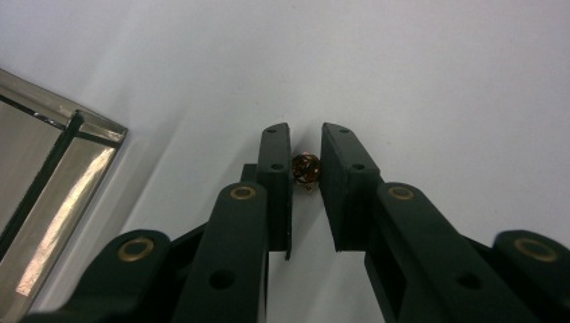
Operator: What's the depth to the smoky plastic box seen at [41, 175]? No need to be exact.
Robot: 8 cm
Operator: The tiny round bead seen at [307, 167] is how far from the camera? No need to be exact.
Robot: 10 cm
Operator: What distance separates the spot at [163, 146] from the camera? No need to be exact.
Robot: 11 cm
Operator: Where along the depth axis is the spot at [413, 120], counting from the camera? No need to be exact.
Robot: 12 cm
Operator: How far is the spot at [553, 67] from me, looking through this camera? No need to be exact.
Robot: 12 cm
Operator: Given 20 cm, is the spot at [124, 19] nearer the camera than that? True or false?
Robot: True
Operator: Give me the depth of the spot at [430, 141]. No need to be exact.
Robot: 12 cm
